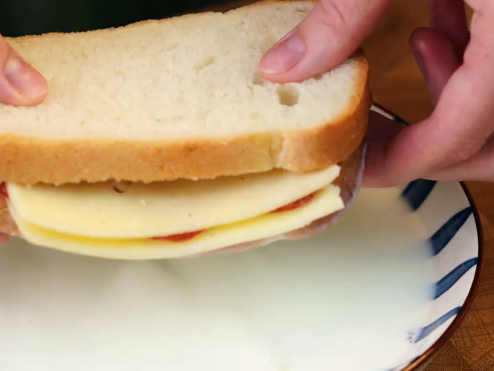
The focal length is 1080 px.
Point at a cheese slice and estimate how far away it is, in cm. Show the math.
Position in the image: (161, 202)
Endpoints: (17, 212), (338, 173)
Size in pixels = sqrt((338 - 17)^2 + (212 - 173)^2) = 323 px
Actual size: about 9.7 cm
Depth = focal length * actual size / size in pixels = 1080 * 9.7 / 323 = 32.4 cm
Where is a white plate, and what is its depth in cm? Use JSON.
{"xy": [182, 330], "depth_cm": 32.9}
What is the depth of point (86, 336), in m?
0.33
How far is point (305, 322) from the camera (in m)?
0.33
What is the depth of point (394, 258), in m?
0.36
